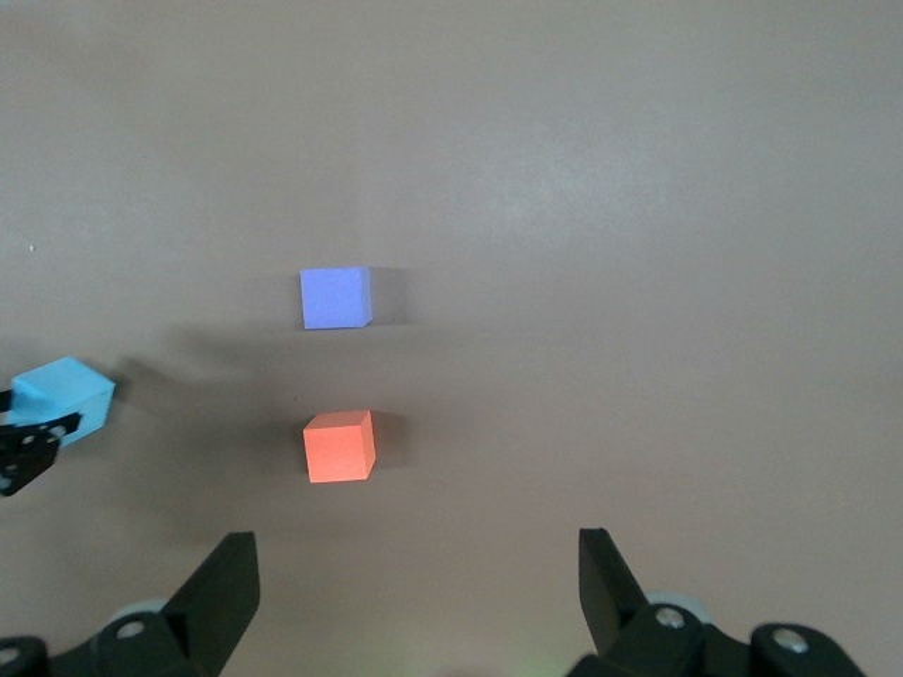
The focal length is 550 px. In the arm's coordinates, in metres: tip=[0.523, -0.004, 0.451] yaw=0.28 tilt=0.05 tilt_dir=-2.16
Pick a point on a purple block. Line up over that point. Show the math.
Purple block: pixel (335, 296)
Where the gripper would land: (457, 333)
Error right in the image ≈ -0.120 m
Error up in the image ≈ 0.046 m
Image right, in the arm's axes = (cos(yaw), sin(yaw)) = (cos(0.28), sin(0.28)) = (0.961, 0.276)
Image up, in the arm's axes = (-sin(yaw), cos(yaw)) = (-0.276, 0.961)
Move = error right × image right + error up × image up = -0.120 × (0.961, 0.276) + 0.046 × (-0.276, 0.961) = (-0.128, 0.011) m
New position = tip + move = (0.523, -0.004) + (-0.128, 0.011) = (0.395, 0.007) m
Length of the move = √((-0.128)² + 0.011²) = 0.128 m
Already lined up (within 0.02 m)? 0.128 ≥ 0.02, so no
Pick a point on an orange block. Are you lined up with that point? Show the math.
Orange block: pixel (340, 446)
Where the gripper would land: (457, 333)
Error right in the image ≈ -0.124 m
Error up in the image ≈ -0.112 m
Image right, in the arm's axes = (cos(yaw), sin(yaw)) = (cos(0.28), sin(0.28)) = (0.961, 0.276)
Image up, in the arm's axes = (-sin(yaw), cos(yaw)) = (-0.276, 0.961)
Move = error right × image right + error up × image up = -0.124 × (0.961, 0.276) + (-0.112) × (-0.276, 0.961) = (-0.088, -0.142) m
New position = tip + move = (0.523, -0.004) + (-0.088, -0.142) = (0.435, -0.146) m
Length of the move = √((-0.088)² + (-0.142)²) = 0.167 m
Lined up (within 0.02 m)? 0.167 ≥ 0.02, so no
